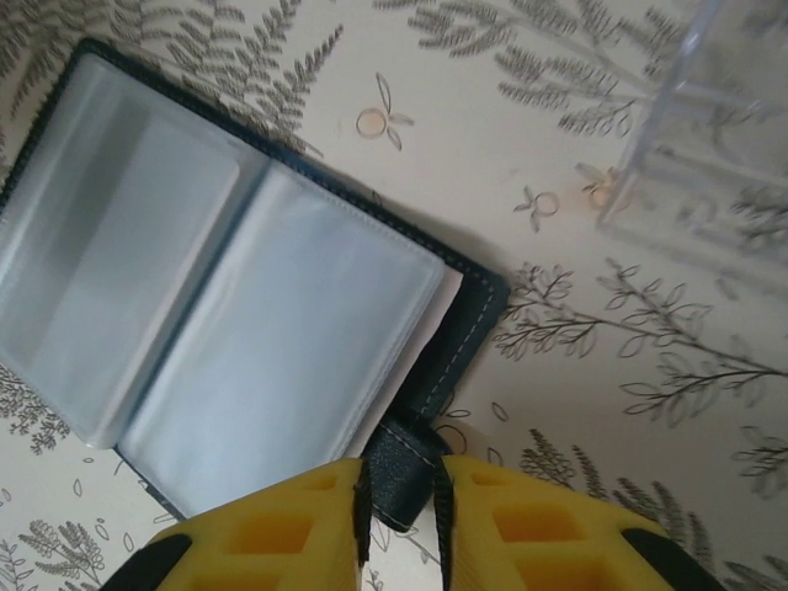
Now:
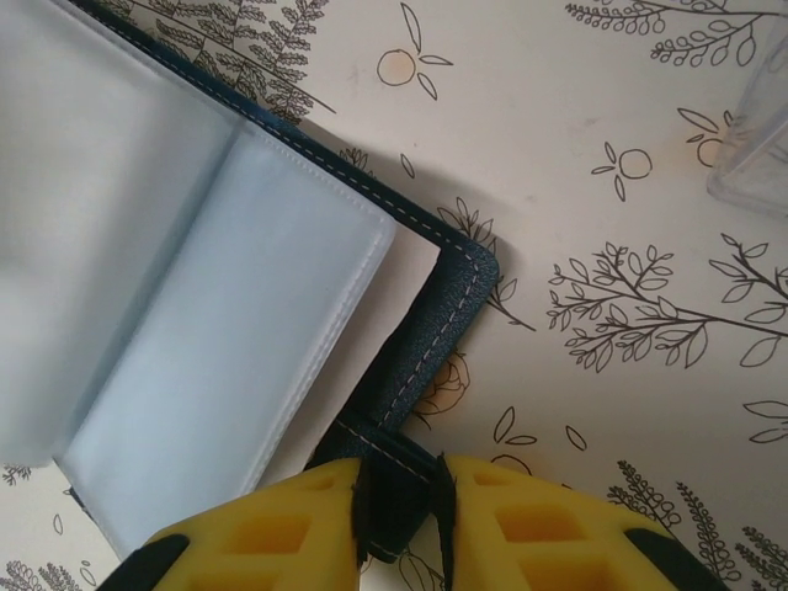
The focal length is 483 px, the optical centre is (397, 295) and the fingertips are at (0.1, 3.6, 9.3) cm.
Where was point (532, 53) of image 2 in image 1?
[473, 118]
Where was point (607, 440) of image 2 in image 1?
[523, 413]
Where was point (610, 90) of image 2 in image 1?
[529, 148]
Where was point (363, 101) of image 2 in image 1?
[344, 148]
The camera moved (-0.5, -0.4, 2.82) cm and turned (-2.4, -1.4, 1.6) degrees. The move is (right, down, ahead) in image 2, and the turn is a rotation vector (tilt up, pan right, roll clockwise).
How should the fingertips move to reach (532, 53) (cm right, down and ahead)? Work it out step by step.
Match in image 1: (473, 118)
Lens distortion: small
Corrected for the turn = (473, 118) rotated by (2.4, 1.4, -1.6) degrees = (481, 92)
Parallax in x = 481 - 532 = -51 px
Pixels from centre = 481 - 397 = 84 px
Depth = (focal length * move right - pixels from centre * move ahead) / parallax = (483 * (-0.5) - 84 * 2.82) / (-51) = (-241.5 - 236.88) / (-51) = -478.38 / (-51) = 9.4 cm
Right of the camera = (x - centre x) * depth / focal length = (532 - 397) * 9.4 / 483 = 2.6 cm
Down from the camera = (y - centre y) * depth / focal length = (53 - 295) * 9.4 / 483 = -4.7 cm
From the fingertips = (right, down, depth) - fingertips = (2.6, -4.7, 9.4) - (0.1, 3.6, 9.3) = (2.5, -8.3, 0.1) cm
Between the fingers? no
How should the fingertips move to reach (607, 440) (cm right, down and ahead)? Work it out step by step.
Match in image 1: (523, 413)
Lens distortion: small
Corrected for the turn = (523, 413) rotated by (2.4, 1.4, -1.6) degrees = (537, 389)
Parallax in x = 537 - 607 = -70 px
Pixels from centre = 537 - 397 = 140 px
Depth = (focal length * move right - pixels from centre * move ahead) / parallax = (483 * (-0.5) - 140 * 2.82) / (-70) = (-241.5 - 394.8) / (-70) = -636.3 / (-70) = 9.1 cm
Right of the camera = (x - centre x) * depth / focal length = (607 - 397) * 9.1 / 483 = 4.0 cm
Down from the camera = (y - centre y) * depth / focal length = (440 - 295) * 9.1 / 483 = 2.7 cm
From the fingertips = (right, down, depth) - fingertips = (4.0, 2.7, 9.1) - (0.1, 3.6, 9.3) = (3.9, -0.9, -0.2) cm
Between the fingers? maybe
